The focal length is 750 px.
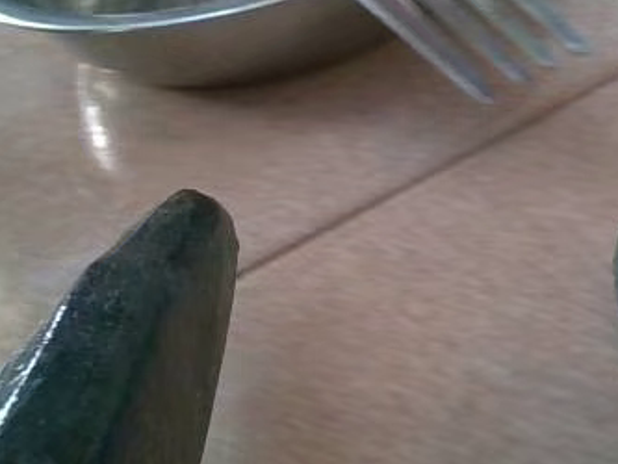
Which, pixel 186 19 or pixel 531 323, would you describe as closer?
pixel 531 323

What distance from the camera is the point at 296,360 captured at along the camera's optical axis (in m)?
0.108

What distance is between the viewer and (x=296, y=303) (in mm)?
116

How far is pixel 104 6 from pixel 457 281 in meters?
0.138

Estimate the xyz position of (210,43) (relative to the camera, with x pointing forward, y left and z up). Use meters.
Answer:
(0.146, 0.019, 0.037)

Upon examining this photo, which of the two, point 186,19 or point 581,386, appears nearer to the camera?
point 581,386

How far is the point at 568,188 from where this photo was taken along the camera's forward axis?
0.117 metres

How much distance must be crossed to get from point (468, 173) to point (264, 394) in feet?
0.165

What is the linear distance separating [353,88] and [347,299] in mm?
55

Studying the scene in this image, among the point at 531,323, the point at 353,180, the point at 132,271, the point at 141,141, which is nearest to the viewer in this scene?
the point at 132,271

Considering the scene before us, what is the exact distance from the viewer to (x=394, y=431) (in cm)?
9.6

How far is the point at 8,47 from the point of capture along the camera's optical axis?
20.5cm

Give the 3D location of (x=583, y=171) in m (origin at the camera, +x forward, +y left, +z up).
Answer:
(0.119, -0.045, 0.010)

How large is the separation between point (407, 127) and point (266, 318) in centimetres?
4.7

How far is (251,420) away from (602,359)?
47 mm

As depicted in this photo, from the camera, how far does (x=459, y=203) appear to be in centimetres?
12.1

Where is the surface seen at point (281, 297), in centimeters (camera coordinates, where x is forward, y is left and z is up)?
(11.7, 0.4, -1.0)

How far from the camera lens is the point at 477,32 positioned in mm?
137

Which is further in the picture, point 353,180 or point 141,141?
point 141,141

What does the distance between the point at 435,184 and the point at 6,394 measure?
0.080 meters

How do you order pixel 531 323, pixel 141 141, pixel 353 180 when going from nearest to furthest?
pixel 531 323 < pixel 353 180 < pixel 141 141

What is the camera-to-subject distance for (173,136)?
15.6cm

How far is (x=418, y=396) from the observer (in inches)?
3.90
